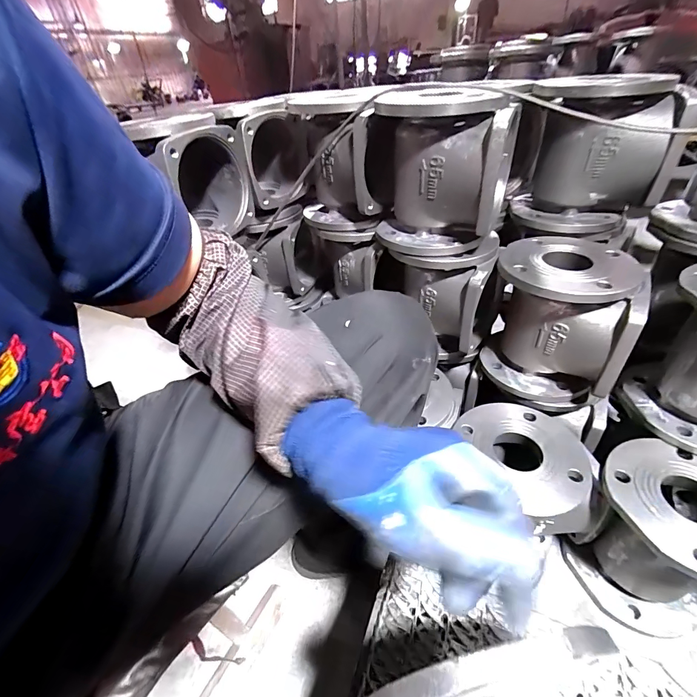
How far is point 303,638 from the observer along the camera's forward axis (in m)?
0.52

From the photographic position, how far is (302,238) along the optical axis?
2.747ft

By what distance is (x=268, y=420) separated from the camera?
0.23 m

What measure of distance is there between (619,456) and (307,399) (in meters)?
0.48

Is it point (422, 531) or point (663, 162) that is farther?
point (663, 162)

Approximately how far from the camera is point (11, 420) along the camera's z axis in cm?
15.4

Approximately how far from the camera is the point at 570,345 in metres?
0.51

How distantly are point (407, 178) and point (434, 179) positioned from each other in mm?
42

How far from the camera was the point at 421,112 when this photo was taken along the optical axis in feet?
1.44

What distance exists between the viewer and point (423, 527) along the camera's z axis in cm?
17.3

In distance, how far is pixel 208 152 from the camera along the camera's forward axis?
558 mm

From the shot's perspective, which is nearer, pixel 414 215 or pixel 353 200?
pixel 414 215

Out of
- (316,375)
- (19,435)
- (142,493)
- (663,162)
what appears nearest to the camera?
(19,435)

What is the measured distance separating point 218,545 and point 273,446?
0.14 meters

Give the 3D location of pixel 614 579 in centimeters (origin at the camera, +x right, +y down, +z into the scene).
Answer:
(38.0, 33.1, 52.1)

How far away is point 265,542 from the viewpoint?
0.34 metres

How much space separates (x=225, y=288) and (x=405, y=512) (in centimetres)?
21.5

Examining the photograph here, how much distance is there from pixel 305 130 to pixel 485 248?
378 mm

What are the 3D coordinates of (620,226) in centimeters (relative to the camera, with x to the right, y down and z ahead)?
(43.2, -19.4, 57.9)

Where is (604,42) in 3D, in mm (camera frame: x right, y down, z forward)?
(881, -1051, 1252)

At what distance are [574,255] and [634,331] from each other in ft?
0.45

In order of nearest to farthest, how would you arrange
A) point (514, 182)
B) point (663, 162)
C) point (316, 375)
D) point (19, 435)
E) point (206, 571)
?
1. point (19, 435)
2. point (316, 375)
3. point (206, 571)
4. point (663, 162)
5. point (514, 182)

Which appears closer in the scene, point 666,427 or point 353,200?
point 666,427
